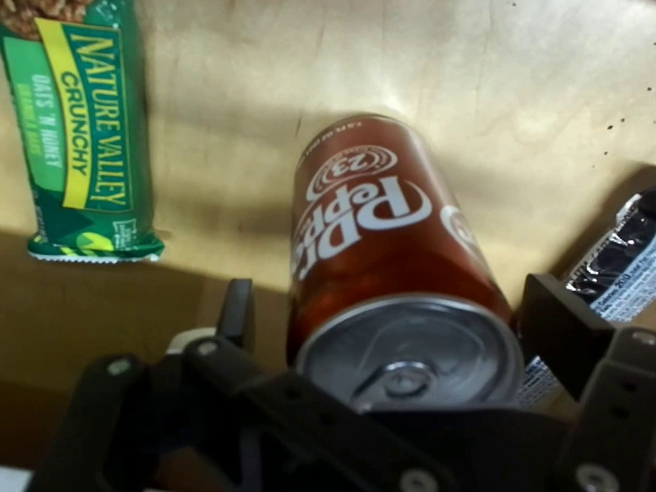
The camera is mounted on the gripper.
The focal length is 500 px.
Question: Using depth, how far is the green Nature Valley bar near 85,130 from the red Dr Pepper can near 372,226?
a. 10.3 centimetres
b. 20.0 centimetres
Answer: a

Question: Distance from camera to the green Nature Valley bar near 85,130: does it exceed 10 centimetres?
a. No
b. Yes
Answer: b

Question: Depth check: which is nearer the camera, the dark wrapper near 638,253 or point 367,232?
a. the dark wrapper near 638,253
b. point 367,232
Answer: b

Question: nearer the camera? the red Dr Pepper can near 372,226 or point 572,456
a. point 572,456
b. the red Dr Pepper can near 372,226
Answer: a

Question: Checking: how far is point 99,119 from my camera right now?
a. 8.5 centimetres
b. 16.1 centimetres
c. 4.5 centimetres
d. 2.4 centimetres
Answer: b

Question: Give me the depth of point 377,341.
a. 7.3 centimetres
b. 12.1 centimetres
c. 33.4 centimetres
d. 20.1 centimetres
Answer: b

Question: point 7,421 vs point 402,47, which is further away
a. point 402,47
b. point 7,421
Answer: b

